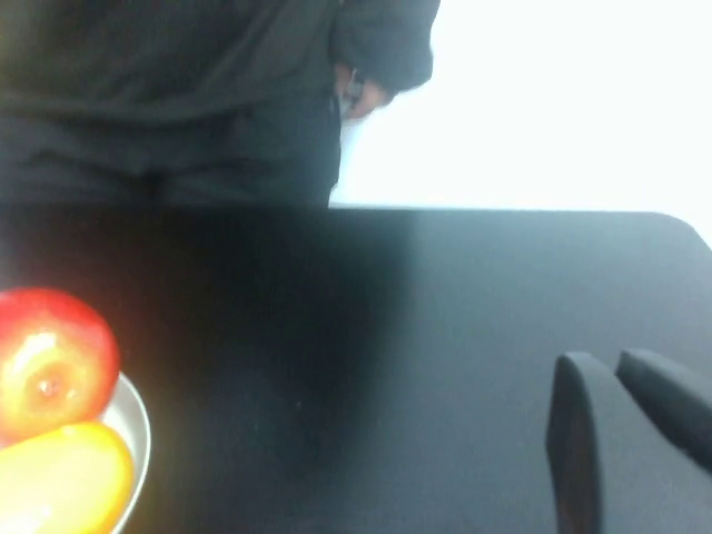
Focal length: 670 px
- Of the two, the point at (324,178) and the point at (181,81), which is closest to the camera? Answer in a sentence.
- The point at (181,81) is nearer the lens.
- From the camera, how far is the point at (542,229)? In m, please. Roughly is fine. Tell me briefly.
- Around 0.57 m.
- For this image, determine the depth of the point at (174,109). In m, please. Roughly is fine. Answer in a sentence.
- Its depth is about 0.56 m.
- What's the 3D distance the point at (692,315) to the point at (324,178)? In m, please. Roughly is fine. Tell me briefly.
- Roughly 0.35 m.
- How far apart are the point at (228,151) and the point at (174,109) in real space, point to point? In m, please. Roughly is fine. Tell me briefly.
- Straight line: 0.07 m.
